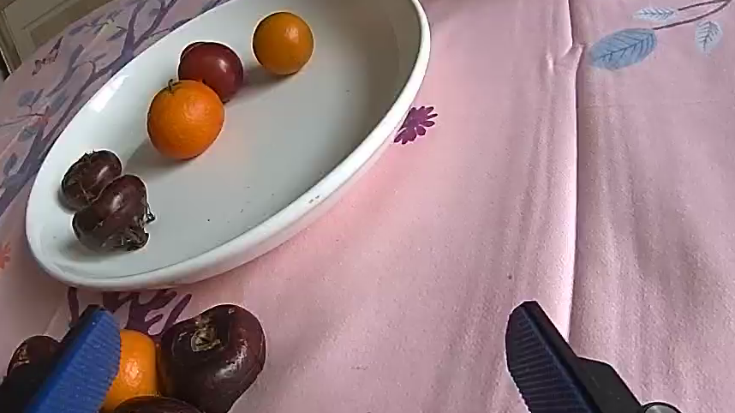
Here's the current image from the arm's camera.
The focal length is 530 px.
A puck slides from the small orange near (185,117) horizontally toward the right border of the image. Will it go over the image's central vertical line?
yes
Suppose we store range-from-camera for the small orange near (185,117) and the dark fruit near (209,353). Which gets the minimum of the two ranges, the small orange near (185,117) or the dark fruit near (209,353)?
the dark fruit
Suppose scene points in front of the lens get negative z values. Which object's z is the maximum of the two, the small orange near (185,117) or the dark fruit near (209,353)?
the dark fruit
